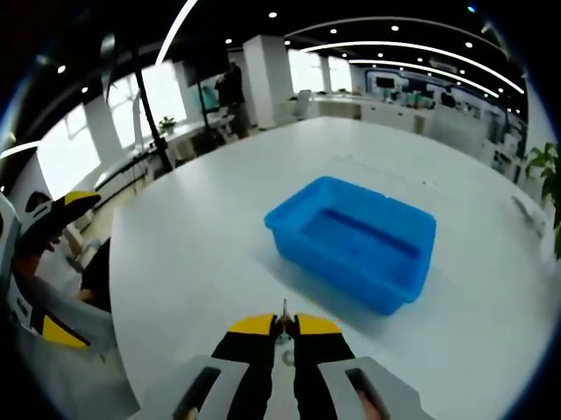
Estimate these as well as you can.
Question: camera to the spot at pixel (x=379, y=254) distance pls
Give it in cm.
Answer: 20.5 cm.

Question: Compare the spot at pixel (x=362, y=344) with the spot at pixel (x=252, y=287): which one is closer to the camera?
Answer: That would be the spot at pixel (x=362, y=344).

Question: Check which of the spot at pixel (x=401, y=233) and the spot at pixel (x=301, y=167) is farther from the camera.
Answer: It's the spot at pixel (x=301, y=167).

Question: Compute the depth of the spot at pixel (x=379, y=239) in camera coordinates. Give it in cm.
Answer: 22.1 cm or so.

